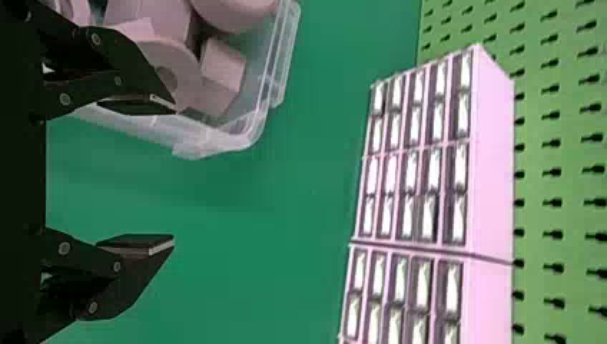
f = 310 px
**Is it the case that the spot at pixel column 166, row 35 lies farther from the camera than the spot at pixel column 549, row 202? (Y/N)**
N.

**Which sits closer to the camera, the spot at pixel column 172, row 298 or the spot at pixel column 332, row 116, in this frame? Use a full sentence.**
Of the spot at pixel column 172, row 298 and the spot at pixel column 332, row 116, the camera is closer to the spot at pixel column 172, row 298.

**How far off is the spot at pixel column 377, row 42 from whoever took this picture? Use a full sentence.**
The spot at pixel column 377, row 42 appears at a camera distance of 695 mm.

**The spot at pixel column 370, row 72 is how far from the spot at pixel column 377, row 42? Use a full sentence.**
Going straight from the spot at pixel column 377, row 42 to the spot at pixel column 370, row 72 covers 84 mm.

